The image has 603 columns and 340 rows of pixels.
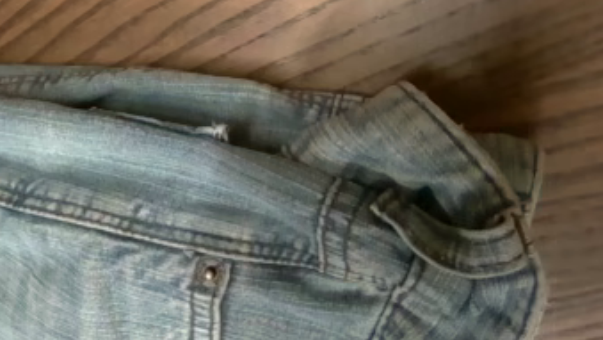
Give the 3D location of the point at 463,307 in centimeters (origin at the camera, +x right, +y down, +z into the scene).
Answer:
(4.8, 4.1, 17.7)

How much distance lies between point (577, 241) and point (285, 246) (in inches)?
3.69

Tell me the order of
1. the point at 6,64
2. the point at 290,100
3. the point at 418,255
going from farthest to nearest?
the point at 6,64
the point at 290,100
the point at 418,255

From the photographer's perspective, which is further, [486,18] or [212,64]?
[212,64]

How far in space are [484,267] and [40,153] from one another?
16.6 cm

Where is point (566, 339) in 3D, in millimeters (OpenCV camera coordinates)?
(90, 58, 206)

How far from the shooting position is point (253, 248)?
0.199 m

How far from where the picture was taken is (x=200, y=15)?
200 mm

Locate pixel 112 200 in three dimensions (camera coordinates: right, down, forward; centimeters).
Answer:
(-7.2, 1.2, 21.3)

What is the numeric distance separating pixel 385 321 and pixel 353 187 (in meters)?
0.044

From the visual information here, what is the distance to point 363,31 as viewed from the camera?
18.9cm

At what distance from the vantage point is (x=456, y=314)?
17.9cm

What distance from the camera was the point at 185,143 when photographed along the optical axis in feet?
0.660

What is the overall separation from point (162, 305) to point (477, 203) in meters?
0.119

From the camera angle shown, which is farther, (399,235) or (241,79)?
(241,79)

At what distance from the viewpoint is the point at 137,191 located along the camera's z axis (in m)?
0.210

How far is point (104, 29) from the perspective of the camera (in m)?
0.210

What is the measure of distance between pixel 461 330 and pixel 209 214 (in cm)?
9.0

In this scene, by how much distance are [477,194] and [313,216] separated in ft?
0.164

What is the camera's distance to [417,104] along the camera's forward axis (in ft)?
0.565

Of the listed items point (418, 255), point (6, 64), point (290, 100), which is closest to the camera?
point (418, 255)

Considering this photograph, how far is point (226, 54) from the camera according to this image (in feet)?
0.663

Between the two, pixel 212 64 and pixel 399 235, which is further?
pixel 212 64
